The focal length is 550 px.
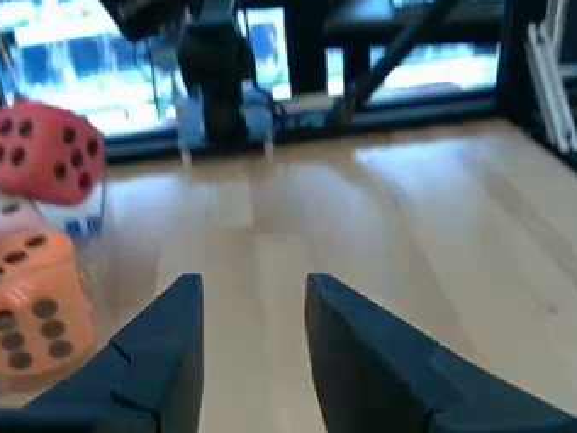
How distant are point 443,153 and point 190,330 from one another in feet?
2.133

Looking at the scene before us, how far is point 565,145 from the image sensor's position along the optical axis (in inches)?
26.70

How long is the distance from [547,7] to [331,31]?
1.423 feet

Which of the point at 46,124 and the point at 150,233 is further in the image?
the point at 150,233

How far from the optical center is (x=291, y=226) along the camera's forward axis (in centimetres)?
56.9

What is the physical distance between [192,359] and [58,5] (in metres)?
3.286

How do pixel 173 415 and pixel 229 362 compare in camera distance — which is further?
pixel 229 362

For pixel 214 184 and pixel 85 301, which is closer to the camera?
pixel 85 301

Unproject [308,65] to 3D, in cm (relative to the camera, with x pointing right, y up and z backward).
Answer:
(3.5, 29.8, -109.6)

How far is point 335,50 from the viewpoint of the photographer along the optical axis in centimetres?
108.7

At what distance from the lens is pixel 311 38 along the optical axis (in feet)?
3.500

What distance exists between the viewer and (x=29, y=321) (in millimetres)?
362

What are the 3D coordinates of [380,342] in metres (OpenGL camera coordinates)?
(0.012, -0.017, -0.079)

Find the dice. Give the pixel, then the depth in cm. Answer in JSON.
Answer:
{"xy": [14, 308], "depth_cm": 35.2}

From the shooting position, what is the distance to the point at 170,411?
6.5cm

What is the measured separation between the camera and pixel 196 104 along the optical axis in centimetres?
81.4

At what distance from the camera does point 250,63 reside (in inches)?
26.04

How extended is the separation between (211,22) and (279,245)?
268 millimetres
